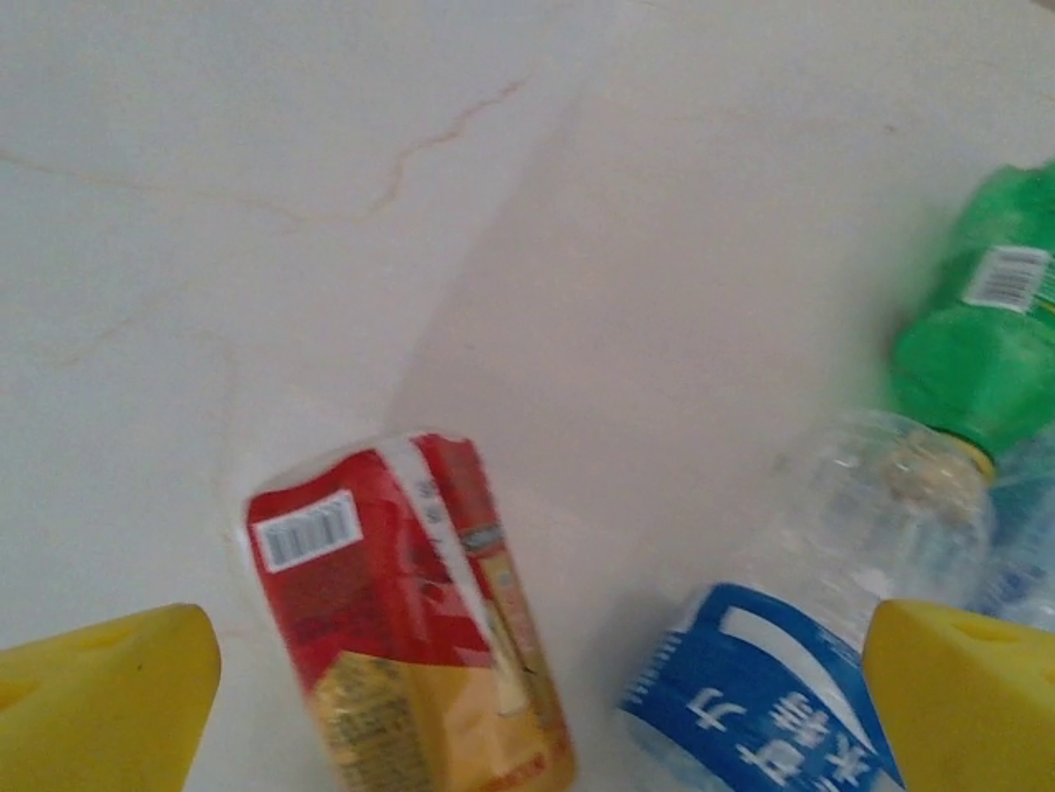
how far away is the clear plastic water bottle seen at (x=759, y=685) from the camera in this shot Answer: 6.1 in.
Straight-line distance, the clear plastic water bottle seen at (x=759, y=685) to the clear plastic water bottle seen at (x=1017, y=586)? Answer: 3.8 in.
